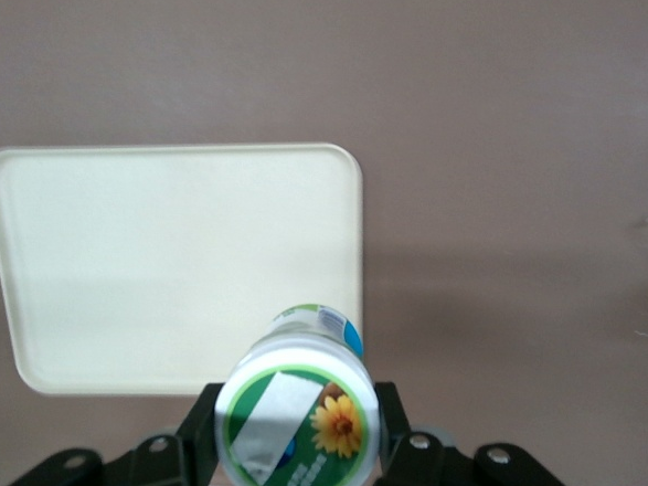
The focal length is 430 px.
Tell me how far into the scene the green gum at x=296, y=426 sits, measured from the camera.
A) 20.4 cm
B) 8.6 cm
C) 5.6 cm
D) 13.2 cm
D
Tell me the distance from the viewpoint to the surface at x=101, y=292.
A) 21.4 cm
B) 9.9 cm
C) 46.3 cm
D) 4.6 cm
C
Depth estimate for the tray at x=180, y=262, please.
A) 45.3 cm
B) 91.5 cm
A
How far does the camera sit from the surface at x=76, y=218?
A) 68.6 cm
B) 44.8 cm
B
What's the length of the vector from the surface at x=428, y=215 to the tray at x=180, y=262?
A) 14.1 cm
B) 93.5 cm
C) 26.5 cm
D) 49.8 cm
C
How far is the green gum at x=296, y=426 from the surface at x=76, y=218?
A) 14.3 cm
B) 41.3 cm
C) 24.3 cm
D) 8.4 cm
B
